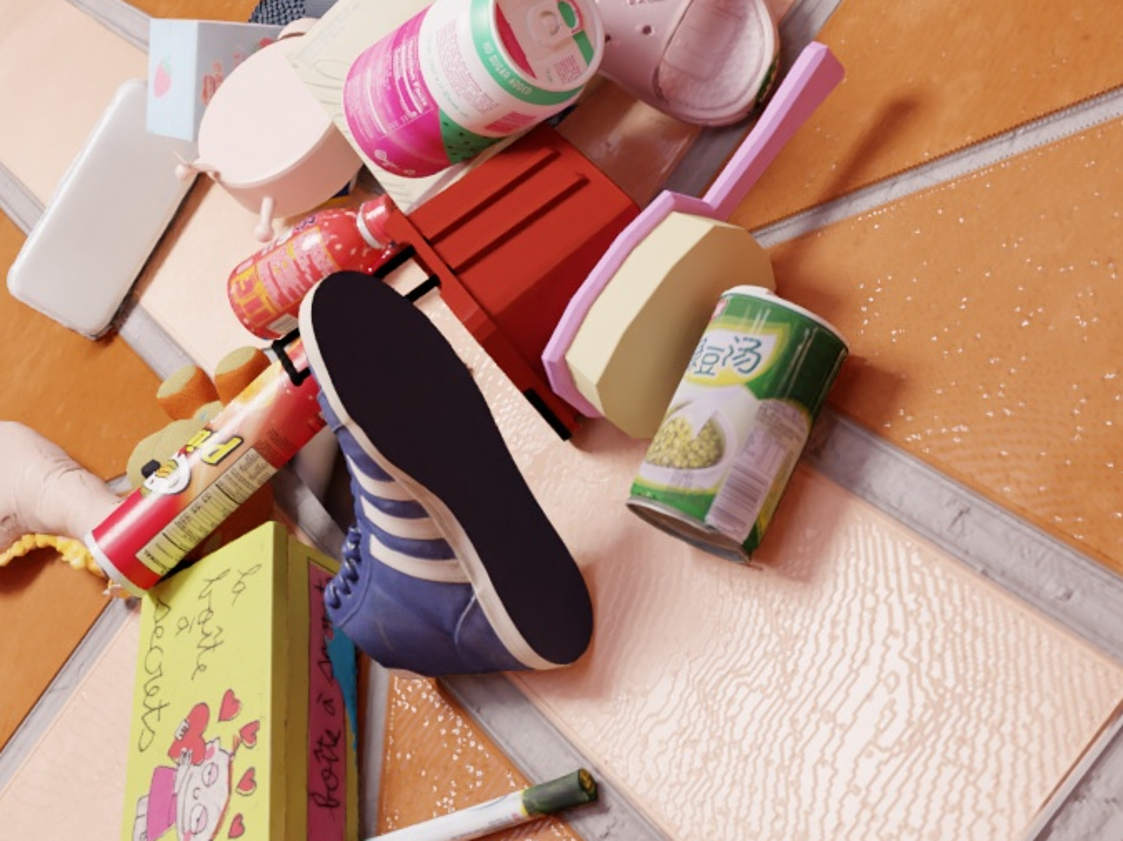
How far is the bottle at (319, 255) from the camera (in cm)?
105.5
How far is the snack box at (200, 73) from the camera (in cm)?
120.6
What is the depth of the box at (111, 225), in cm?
127.2
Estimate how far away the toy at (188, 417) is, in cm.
101.3
